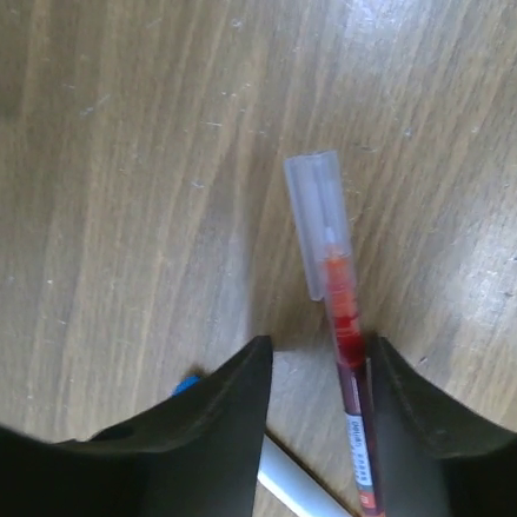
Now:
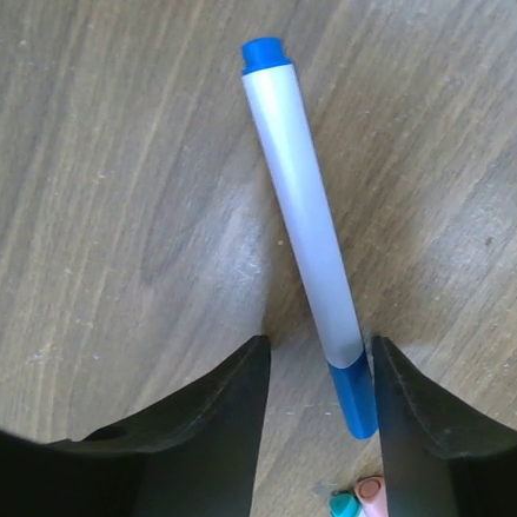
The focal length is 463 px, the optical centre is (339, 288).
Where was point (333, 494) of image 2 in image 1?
out of view
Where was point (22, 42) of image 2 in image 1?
[29, 397]
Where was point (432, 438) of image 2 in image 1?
on the gripper
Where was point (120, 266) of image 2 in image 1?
out of view
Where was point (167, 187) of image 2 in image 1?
hidden
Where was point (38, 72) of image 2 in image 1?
[43, 412]
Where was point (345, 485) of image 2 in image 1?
out of view
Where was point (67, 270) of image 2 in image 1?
out of view
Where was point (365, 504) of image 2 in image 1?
out of view
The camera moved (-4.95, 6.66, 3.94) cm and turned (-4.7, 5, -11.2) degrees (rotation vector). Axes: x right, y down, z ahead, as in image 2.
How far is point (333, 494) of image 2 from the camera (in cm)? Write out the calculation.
Match in image 1: out of view, so can't triangulate
Depth ~ 18.2 cm
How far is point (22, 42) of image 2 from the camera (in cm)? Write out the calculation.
Match in image 1: (29, 397)
Lens distortion: small
With the camera's turn undone = (29, 397) rotated by (4.7, -5, 11.2) degrees = (-42, 294)
Disparity in y = 294 - 42 = 252 px
Pixels from centre = 294 - 288 = 6 px
Depth = (focal length * move down - pixels from centre * move ahead) / disparity = (463 * 6.66 - 6 * 3.94) / 252 = (3083.58 - 23.64) / 252 = 3059.94 / 252 = 12.1 cm
